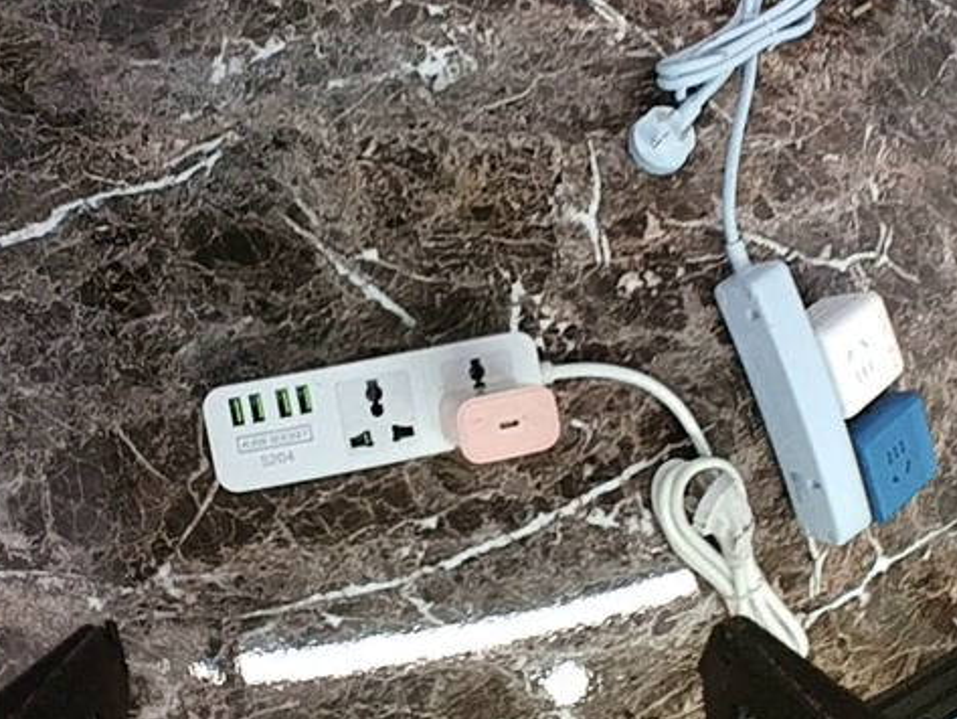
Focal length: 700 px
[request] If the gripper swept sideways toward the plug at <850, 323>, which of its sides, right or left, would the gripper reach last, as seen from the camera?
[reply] right
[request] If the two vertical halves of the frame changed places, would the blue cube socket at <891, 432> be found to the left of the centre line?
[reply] yes
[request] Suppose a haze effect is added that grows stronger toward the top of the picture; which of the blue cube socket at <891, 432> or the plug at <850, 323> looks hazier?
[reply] the plug
